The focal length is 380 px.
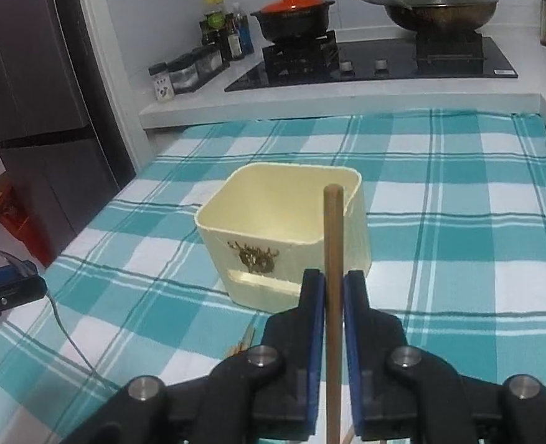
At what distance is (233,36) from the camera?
1247mm

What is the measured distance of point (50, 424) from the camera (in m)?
0.355

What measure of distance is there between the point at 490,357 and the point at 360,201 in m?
0.211

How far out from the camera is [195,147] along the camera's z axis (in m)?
0.866

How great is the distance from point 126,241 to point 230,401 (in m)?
0.604

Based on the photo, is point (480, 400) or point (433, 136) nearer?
point (480, 400)

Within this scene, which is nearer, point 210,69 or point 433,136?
point 433,136

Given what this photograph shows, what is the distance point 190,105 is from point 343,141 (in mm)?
456

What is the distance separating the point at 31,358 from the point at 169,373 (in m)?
0.239

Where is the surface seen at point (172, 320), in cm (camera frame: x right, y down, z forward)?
(-12.9, 12.6, 46.4)

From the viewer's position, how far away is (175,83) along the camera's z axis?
1.048 m

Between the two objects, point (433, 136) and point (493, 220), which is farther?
point (433, 136)

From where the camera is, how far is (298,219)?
0.497m

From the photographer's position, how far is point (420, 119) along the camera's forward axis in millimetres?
724

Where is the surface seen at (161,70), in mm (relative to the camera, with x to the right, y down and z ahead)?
(-326, -413, 987)

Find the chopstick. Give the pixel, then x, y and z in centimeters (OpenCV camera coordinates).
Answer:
(333, 296), at (1.9, 2.4, 12.0)

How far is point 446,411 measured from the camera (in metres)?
0.062

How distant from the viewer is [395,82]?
0.787m
